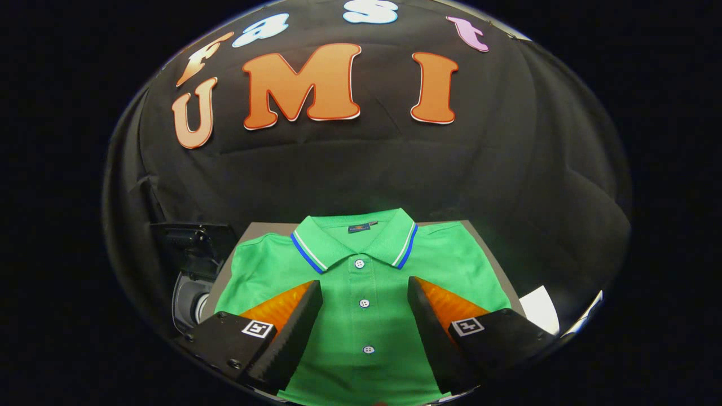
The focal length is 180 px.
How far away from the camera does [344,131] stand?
0.519m

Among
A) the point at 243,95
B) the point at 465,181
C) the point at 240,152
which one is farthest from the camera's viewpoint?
the point at 465,181

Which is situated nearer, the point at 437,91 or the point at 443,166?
the point at 437,91

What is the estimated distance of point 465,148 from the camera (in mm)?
563

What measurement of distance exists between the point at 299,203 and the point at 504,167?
0.872m

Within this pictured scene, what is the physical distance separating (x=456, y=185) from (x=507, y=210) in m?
0.405

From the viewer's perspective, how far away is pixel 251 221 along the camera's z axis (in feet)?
2.206

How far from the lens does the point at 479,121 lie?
1.637 ft

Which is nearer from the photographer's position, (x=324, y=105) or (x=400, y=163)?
(x=324, y=105)

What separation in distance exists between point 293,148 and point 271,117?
14.9cm

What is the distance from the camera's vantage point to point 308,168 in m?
0.578

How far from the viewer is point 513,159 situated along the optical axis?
578 mm

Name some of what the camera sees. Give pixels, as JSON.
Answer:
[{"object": "grey tabletop", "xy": [265, 229]}, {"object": "washing machine", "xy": [192, 293]}, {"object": "folded green polo shirt", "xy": [361, 271]}]

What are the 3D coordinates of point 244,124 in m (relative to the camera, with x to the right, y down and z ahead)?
(-0.408, -0.312, 0.444)

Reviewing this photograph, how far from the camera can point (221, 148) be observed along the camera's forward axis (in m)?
0.478

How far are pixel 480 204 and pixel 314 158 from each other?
72.6 cm

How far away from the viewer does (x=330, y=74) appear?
39.1 cm

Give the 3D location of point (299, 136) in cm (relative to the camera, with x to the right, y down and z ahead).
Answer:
(-21.1, -25.1, 51.2)
